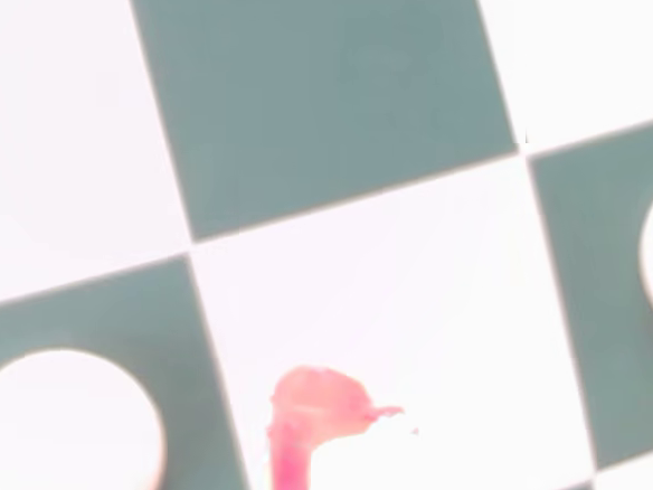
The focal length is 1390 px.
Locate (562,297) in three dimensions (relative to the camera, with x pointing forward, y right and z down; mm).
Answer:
(152, 27, 6)

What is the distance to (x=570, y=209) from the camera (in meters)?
0.151

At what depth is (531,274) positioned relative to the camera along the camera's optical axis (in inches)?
5.95

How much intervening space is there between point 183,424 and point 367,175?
0.033 meters

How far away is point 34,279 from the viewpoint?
0.477 ft

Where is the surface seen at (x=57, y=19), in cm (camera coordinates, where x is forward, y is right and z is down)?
(14.4, -2.9, -2.4)

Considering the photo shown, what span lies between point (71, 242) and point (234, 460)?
0.030 m

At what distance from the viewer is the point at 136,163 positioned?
146mm

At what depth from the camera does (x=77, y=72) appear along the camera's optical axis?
0.475 feet

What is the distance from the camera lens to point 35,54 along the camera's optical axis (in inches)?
5.68

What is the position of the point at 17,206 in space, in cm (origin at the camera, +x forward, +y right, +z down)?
(14.5, -3.3, -0.4)

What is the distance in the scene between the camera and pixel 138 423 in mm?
137

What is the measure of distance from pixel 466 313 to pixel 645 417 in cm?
2.5

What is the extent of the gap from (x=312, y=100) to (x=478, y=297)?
0.028 metres

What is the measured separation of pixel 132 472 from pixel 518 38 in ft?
0.205

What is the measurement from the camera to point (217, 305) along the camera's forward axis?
148 mm

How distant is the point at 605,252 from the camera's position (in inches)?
5.98
